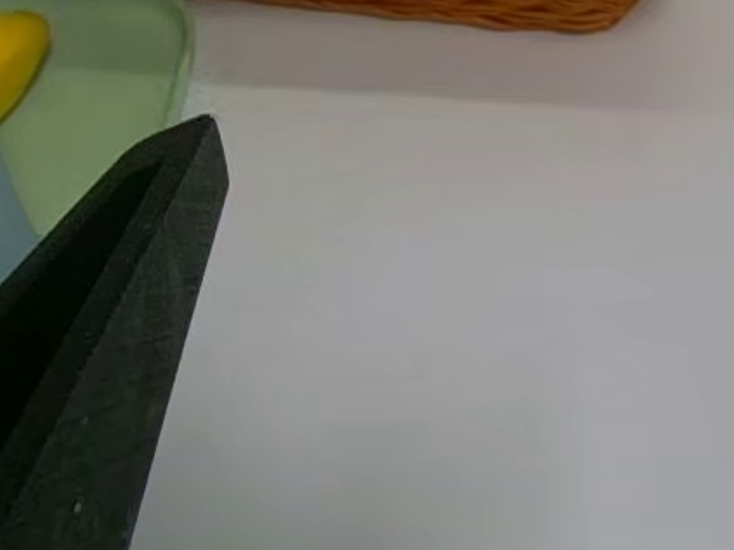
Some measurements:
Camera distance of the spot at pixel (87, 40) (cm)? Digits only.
46.7
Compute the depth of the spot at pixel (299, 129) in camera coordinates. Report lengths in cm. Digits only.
44.7
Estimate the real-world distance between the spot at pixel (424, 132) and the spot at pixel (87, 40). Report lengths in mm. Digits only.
140
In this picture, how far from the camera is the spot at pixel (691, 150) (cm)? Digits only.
43.7
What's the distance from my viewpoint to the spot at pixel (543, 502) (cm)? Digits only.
36.8
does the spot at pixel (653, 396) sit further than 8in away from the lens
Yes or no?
Yes.
